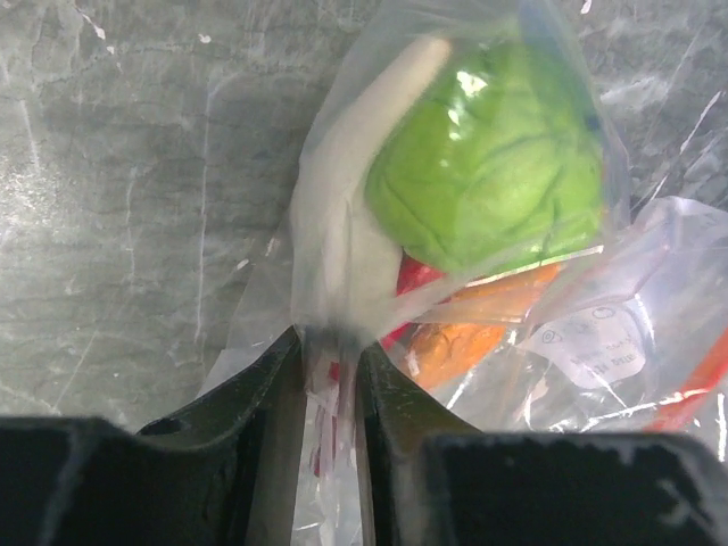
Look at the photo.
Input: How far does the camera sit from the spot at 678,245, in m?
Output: 0.282 m
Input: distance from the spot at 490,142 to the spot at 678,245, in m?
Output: 0.201 m
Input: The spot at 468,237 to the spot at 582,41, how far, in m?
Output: 0.102 m
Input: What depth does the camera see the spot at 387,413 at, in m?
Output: 0.082 m
